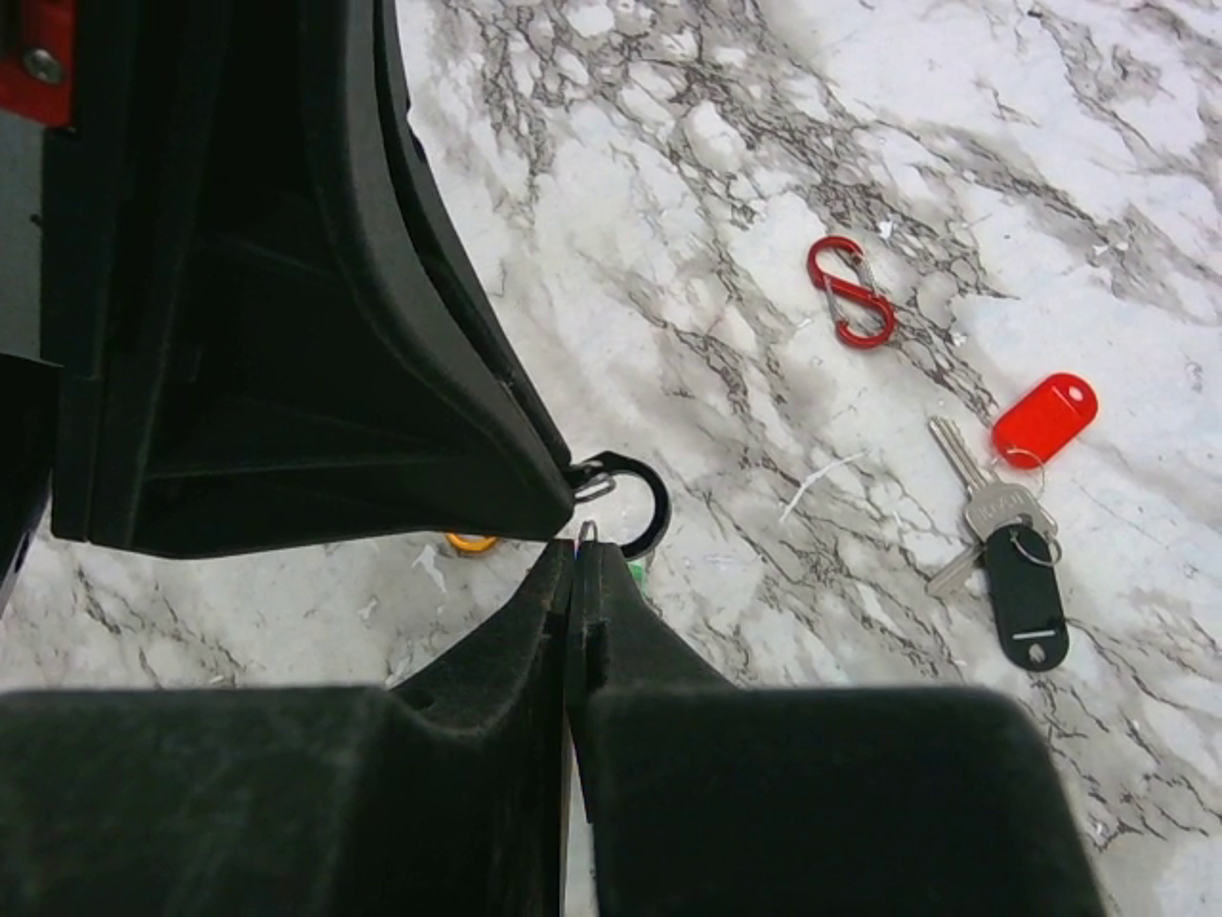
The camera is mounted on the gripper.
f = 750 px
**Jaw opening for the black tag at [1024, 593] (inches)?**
0.9 in

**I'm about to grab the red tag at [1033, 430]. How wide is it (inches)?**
0.8 in

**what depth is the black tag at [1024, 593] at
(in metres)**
0.250 m

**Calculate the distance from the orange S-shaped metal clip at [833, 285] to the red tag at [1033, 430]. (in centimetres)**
9.0 cm

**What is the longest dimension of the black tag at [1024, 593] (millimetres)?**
48 mm

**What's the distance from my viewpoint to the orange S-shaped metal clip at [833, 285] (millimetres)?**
292 mm

